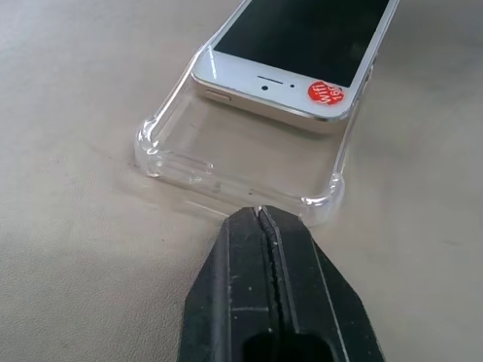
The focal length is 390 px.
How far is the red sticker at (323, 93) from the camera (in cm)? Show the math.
Real size ≈ 1.1 cm
Edge pixels: (309, 87), (341, 100)
Apparent size = √((341 - 309)² + (100 - 87)²) = 35 px
Distance = focal length × real size / apparent size = 390 × 1.1 / 35 = 12.3 cm
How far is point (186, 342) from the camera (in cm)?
6.0
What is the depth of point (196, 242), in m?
0.100
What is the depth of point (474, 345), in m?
0.084
